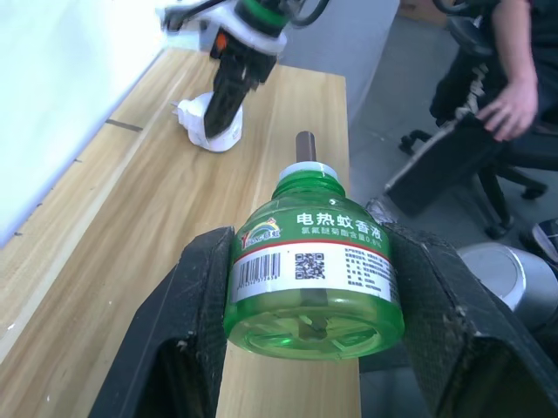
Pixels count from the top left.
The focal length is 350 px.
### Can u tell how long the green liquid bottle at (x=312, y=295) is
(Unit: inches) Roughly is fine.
About 2 inches

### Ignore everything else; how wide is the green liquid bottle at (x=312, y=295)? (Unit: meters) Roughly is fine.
About 0.04 meters

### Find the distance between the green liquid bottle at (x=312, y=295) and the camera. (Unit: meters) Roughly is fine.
About 0.07 meters

